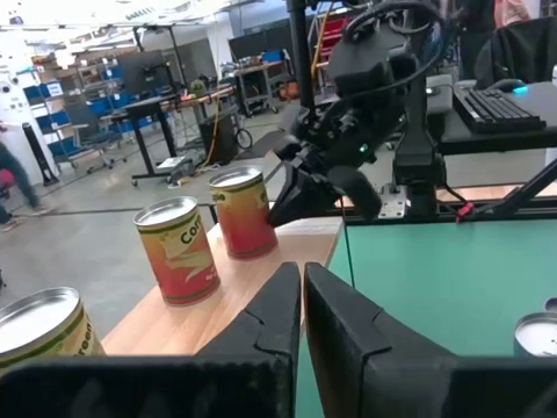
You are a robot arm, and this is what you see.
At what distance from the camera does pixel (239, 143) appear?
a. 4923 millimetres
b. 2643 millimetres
a
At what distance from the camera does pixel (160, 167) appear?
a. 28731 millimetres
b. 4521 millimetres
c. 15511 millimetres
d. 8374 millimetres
b
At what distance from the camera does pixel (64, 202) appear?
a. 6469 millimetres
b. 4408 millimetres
b
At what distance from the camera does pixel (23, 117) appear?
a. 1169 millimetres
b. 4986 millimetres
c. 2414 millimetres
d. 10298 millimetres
b
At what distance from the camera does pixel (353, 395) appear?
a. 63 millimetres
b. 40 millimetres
a
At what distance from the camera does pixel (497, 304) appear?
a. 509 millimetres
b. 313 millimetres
a
